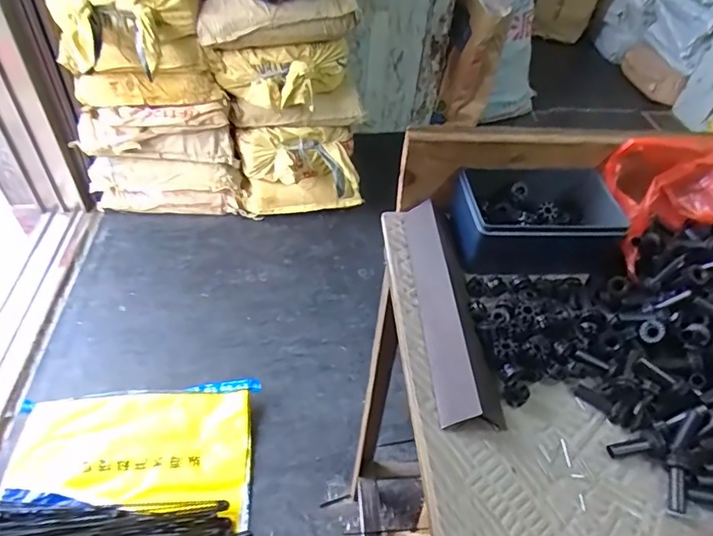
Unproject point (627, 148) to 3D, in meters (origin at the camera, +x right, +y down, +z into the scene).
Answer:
(0.271, -0.119, 0.498)

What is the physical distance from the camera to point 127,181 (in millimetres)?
1782

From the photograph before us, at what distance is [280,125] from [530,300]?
1.39 meters

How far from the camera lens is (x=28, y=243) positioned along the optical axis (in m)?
2.01

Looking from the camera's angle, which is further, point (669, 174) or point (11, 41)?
point (11, 41)

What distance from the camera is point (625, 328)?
1.370ft

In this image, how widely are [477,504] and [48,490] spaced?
113.3cm

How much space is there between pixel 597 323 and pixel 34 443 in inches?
50.70

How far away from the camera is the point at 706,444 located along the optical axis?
35.9cm

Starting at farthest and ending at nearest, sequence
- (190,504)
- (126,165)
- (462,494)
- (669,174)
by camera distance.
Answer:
(126,165)
(190,504)
(669,174)
(462,494)

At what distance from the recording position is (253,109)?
5.388 feet

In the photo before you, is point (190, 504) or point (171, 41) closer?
point (190, 504)

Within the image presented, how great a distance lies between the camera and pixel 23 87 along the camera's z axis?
1.53 meters

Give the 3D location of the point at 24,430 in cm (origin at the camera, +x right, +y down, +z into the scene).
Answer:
(-81.5, 39.8, 122.2)

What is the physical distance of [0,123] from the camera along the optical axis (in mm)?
1628

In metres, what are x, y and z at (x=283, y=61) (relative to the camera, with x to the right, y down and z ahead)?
(-0.221, -0.627, 1.515)

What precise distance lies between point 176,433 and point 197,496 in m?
0.17

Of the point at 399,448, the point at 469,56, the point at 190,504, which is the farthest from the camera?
the point at 469,56

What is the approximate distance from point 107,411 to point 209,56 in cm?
108.1

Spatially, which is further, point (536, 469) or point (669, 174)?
point (669, 174)

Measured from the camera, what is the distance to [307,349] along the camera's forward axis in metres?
1.45

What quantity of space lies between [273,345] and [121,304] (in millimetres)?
523

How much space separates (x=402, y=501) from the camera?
1.13 meters
